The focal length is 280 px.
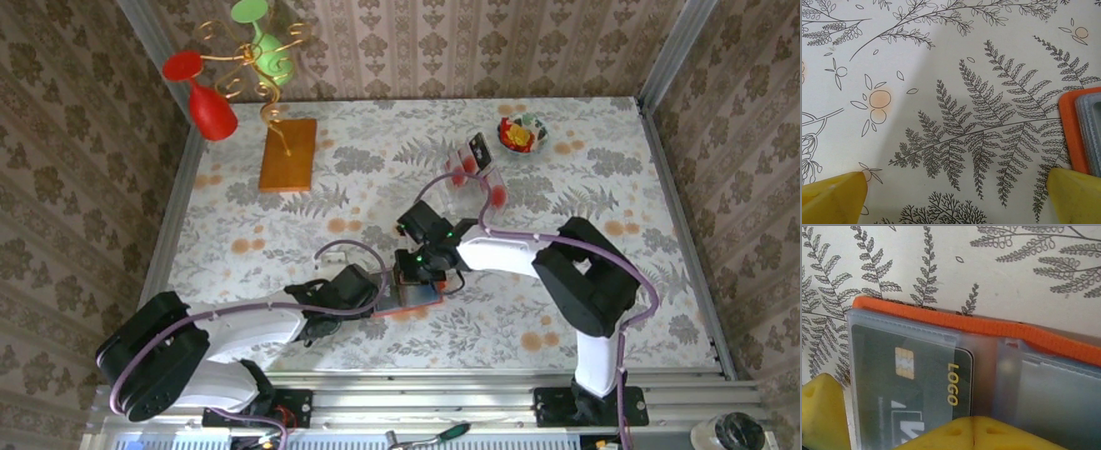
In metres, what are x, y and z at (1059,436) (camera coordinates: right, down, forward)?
(0.034, 0.031, 0.087)

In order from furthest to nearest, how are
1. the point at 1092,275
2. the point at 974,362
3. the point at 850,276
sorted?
the point at 850,276 → the point at 974,362 → the point at 1092,275

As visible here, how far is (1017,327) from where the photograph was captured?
0.283ft

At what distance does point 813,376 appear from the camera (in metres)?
0.160

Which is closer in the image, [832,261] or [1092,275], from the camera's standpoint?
[1092,275]

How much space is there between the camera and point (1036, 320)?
0.084m

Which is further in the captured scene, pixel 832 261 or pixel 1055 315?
pixel 832 261

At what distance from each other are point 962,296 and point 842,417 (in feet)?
0.272

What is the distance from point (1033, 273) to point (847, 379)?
0.106 metres

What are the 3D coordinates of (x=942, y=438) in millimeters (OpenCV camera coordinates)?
(-2, 27, 77)

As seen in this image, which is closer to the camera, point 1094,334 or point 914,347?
point 1094,334

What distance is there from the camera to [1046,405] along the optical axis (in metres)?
0.086

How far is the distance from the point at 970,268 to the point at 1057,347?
0.122 feet

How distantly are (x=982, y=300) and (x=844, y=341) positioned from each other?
0.252 ft

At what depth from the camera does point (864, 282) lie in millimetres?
119

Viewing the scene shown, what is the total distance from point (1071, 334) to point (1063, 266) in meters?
0.020

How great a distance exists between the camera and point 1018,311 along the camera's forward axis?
86 millimetres

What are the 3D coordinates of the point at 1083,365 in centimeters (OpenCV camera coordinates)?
(3.7, 0.8, 7.8)

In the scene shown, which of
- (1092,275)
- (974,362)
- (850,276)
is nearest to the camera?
(1092,275)

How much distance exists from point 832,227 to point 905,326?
5.8 cm

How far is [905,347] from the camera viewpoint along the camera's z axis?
10.6 centimetres

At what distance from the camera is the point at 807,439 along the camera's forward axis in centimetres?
10.9

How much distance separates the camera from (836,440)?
125 mm
